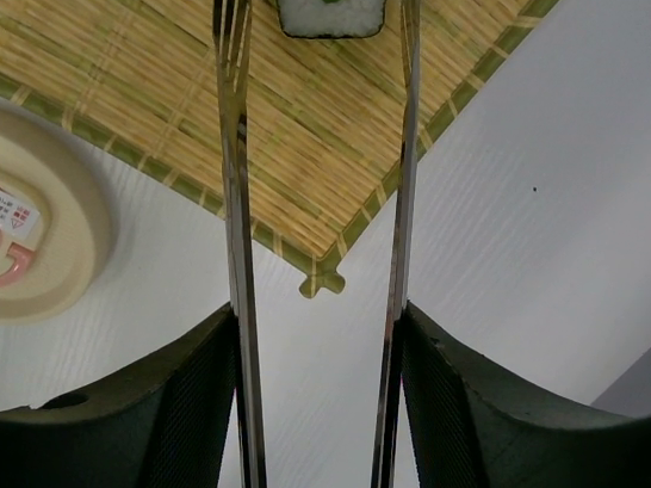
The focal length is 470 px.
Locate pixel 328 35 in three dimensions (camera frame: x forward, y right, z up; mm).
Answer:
(182, 1, 82)

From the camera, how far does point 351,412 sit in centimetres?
33.2

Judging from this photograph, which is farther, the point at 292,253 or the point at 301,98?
the point at 292,253

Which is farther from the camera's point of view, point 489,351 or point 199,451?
point 489,351

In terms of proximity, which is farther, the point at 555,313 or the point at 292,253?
the point at 555,313

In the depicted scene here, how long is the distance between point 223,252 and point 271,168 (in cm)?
6.0

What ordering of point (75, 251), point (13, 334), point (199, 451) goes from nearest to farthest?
point (199, 451)
point (75, 251)
point (13, 334)

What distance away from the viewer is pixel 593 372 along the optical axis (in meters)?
0.324

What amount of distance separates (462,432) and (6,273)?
0.251 m

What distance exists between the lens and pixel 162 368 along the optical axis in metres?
0.090

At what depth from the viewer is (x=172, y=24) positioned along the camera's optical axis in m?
0.196

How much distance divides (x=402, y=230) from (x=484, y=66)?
3.65 inches

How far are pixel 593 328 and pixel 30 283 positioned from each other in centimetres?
34.0

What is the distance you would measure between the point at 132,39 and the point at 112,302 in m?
0.149

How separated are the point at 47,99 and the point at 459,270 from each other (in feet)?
0.742

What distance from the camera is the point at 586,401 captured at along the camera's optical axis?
0.340m

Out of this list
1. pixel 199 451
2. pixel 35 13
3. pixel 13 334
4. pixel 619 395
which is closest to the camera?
pixel 199 451

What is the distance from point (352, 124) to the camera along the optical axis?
0.220m

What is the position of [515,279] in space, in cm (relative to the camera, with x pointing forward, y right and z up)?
(27.9, 11.4, -2.2)

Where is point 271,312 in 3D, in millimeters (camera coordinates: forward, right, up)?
(283, -33, -41)

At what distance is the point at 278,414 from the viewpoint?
1.083 feet

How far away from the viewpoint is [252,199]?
23.4 cm

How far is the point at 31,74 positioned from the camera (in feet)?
0.643
